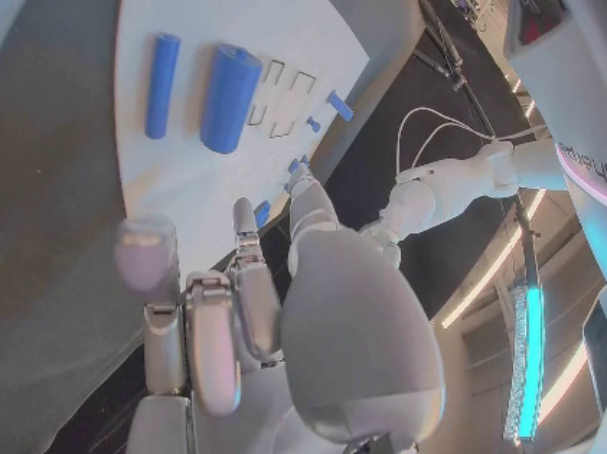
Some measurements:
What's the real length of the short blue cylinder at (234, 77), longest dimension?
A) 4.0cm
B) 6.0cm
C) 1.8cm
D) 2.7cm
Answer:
B
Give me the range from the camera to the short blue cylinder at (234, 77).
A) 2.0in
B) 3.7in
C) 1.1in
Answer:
B
